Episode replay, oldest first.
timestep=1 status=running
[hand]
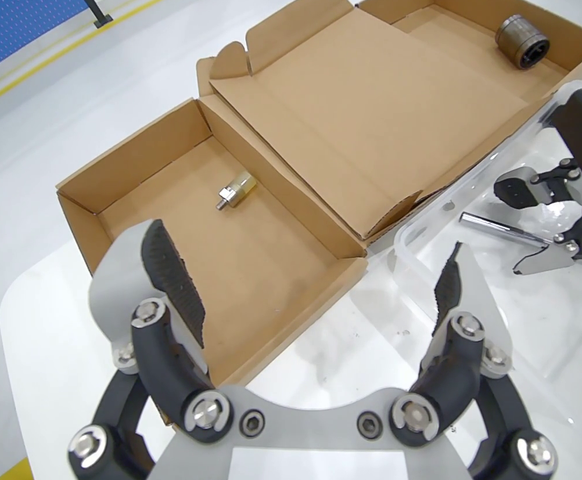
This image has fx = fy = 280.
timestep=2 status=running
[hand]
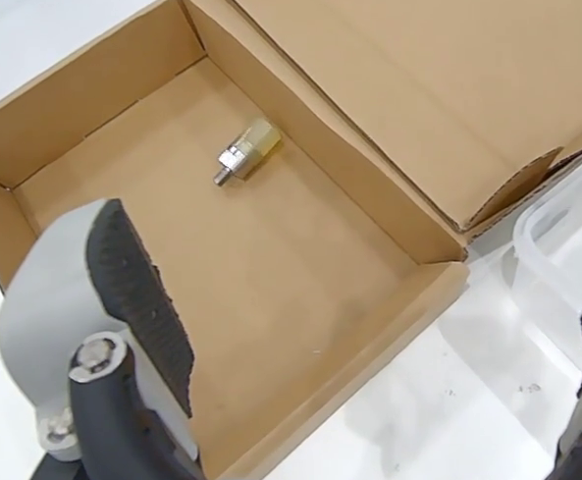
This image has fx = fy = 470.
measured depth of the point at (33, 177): 43 cm
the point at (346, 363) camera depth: 24 cm
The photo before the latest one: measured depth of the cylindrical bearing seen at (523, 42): 37 cm
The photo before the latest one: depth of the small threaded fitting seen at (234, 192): 36 cm
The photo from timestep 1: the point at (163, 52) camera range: 175 cm
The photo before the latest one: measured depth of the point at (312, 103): 36 cm
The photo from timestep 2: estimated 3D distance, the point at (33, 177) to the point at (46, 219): 5 cm
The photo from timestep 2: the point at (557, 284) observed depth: 20 cm
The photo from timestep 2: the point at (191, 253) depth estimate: 36 cm
